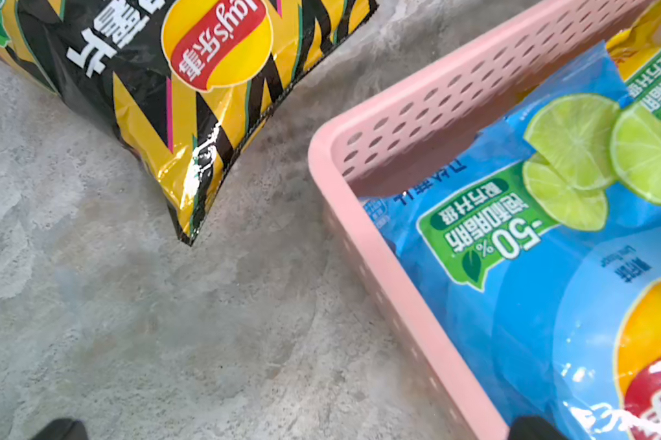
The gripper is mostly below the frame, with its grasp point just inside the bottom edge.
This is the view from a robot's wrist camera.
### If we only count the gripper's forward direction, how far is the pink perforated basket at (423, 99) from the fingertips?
approx. 15.0 cm

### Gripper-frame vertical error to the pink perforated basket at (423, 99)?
up by 2.9 cm

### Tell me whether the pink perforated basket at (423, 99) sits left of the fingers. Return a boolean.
false

